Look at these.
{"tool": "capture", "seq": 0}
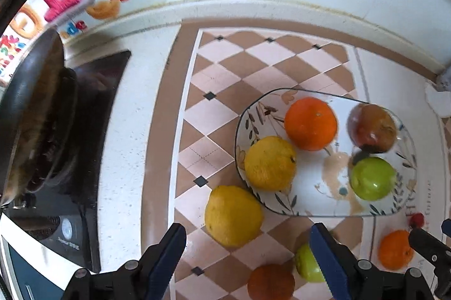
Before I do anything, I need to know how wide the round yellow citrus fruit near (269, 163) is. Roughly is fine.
0.05 m
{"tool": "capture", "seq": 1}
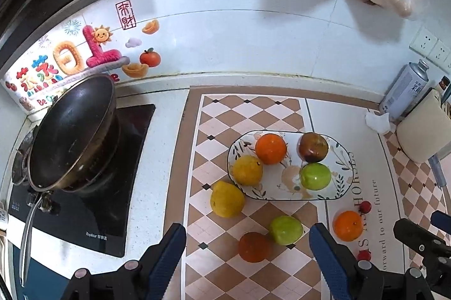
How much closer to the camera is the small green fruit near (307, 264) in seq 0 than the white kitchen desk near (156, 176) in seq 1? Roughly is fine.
0.21 m
